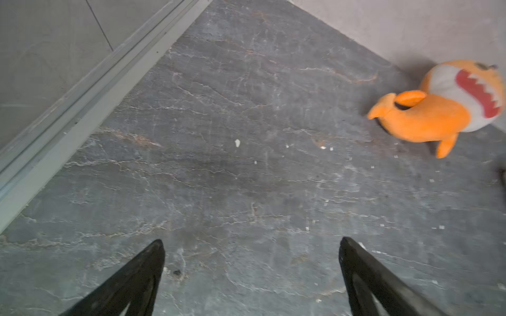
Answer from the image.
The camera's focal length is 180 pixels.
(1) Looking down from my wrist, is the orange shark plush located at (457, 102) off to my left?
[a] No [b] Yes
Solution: a
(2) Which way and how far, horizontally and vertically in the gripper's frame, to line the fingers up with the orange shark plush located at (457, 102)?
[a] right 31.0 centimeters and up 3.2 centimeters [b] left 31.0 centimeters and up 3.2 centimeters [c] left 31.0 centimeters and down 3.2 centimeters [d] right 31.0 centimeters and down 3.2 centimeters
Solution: a
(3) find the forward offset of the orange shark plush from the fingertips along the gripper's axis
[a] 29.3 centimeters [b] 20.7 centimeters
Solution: b
